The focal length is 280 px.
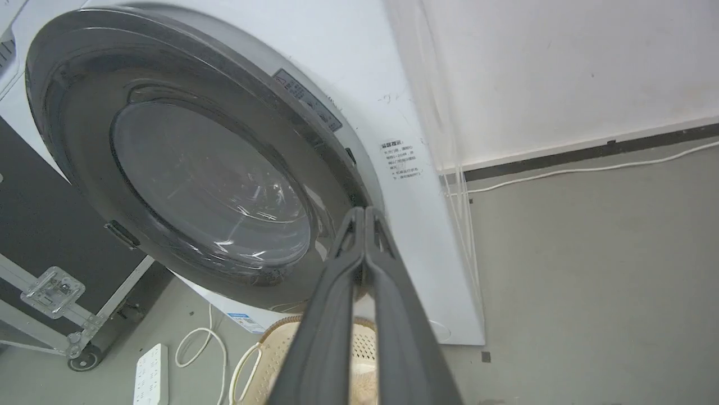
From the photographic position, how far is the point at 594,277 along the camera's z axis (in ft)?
1.835

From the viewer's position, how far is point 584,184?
738 mm

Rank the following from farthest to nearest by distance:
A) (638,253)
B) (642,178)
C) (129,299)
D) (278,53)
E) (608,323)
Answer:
(129,299) → (642,178) → (638,253) → (608,323) → (278,53)

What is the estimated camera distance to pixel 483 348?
21.55 inches

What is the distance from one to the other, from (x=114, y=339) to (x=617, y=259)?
165.7 cm

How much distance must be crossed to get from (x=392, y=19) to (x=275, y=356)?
25.59 inches

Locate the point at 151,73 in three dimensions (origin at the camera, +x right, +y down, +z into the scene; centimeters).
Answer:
(-18.0, -11.0, 23.8)

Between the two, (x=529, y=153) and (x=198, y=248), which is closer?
(x=198, y=248)

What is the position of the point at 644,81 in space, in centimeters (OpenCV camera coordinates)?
(69.3, -28.2, 62.9)

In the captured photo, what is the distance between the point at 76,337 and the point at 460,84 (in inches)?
56.35

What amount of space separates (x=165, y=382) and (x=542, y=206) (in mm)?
1191

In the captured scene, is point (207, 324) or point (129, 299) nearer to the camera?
point (207, 324)

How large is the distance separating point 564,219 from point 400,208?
1.963 ft

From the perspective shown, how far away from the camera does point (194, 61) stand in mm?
210

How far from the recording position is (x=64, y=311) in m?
0.848

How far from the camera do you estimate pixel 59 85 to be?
0.264 meters

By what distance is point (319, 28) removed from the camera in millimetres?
220

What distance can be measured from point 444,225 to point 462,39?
55.3 centimetres

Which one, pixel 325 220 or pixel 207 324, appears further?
pixel 207 324

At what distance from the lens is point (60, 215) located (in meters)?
0.893

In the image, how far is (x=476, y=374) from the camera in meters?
0.518

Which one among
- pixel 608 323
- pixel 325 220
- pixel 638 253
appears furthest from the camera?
pixel 638 253

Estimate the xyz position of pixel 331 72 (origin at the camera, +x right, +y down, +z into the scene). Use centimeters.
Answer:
(-2.2, -11.0, 24.0)
